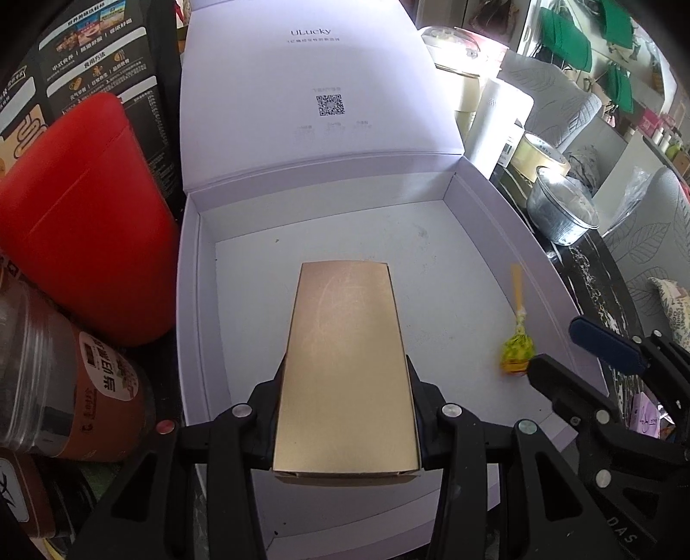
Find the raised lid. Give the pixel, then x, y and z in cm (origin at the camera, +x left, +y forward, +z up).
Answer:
[311, 86], at (2.4, 15.2, 15.2)

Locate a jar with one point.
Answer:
(73, 383)

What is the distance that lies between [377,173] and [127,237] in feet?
0.567

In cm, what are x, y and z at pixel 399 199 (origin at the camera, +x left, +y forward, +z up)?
(-4.9, 21.9, 8.1)

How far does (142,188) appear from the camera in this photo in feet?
0.331

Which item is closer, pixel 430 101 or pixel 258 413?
pixel 258 413

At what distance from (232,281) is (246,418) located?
0.126 m

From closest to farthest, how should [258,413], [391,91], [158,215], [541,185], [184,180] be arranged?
1. [258,413]
2. [158,215]
3. [184,180]
4. [391,91]
5. [541,185]

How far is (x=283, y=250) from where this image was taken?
193 millimetres

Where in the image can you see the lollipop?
(515, 355)

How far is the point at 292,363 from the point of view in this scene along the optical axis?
0.089m

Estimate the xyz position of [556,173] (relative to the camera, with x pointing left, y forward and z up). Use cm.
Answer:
(-25.7, 21.9, 14.3)

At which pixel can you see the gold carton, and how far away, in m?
[345, 366], 0.089 m

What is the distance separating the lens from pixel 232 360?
0.152 metres

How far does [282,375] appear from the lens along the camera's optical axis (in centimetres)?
8.7

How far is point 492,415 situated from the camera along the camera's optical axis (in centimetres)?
14.2

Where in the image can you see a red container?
(82, 224)

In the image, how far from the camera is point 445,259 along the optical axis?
0.655 ft

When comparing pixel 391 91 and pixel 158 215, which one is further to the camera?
pixel 391 91

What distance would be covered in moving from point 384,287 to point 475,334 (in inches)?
3.85

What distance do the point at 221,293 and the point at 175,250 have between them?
47 millimetres

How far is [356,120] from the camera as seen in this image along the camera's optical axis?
16.3cm
